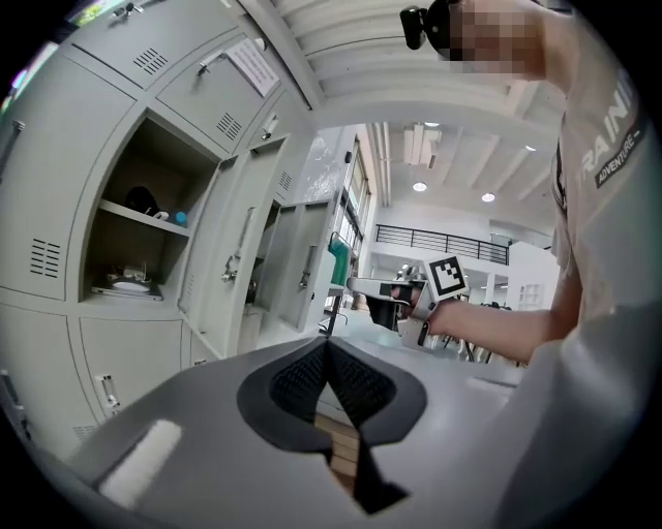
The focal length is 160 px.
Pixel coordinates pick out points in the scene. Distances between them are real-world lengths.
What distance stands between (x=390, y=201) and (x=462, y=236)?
3459 millimetres

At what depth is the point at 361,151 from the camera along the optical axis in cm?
395.3

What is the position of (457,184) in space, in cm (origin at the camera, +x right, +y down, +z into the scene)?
(492.2, -299.1, 456.2)

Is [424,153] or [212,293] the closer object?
[212,293]

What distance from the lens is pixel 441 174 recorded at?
4.506 meters

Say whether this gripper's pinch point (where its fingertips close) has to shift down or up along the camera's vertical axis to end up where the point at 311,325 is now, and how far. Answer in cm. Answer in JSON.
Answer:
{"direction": "down", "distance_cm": 35.9}

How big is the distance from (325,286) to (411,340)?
33.90 inches

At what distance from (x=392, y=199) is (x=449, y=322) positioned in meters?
7.639

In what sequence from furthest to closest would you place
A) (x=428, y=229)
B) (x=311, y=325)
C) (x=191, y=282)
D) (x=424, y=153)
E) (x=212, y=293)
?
1. (x=428, y=229)
2. (x=424, y=153)
3. (x=311, y=325)
4. (x=191, y=282)
5. (x=212, y=293)

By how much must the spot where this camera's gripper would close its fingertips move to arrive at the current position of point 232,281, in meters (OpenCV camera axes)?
(-0.168, -0.022, 0.125)

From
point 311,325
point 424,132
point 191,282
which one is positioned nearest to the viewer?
point 191,282

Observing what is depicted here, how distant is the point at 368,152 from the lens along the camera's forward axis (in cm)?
392.5

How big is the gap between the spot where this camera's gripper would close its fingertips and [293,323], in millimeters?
388

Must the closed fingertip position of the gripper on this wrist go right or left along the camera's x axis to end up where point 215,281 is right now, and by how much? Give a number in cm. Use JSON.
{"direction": "left", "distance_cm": 22.1}

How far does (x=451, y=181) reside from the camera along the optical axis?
15.085 ft

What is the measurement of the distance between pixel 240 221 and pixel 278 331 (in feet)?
1.922

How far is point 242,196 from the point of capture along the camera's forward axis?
0.891 feet

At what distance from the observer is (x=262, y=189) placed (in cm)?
24.7

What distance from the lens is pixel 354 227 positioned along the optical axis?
449.9cm

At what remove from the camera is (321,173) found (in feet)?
2.918

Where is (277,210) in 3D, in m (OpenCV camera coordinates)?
(-0.205, -0.213, 0.597)

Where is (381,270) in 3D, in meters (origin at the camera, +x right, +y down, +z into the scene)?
(2.443, 0.350, 7.009)

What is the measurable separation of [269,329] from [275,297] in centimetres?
23.0

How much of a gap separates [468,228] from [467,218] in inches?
18.88

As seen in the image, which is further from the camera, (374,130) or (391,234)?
(391,234)

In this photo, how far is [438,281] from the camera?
0.200 meters

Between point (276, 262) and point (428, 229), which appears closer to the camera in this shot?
point (276, 262)
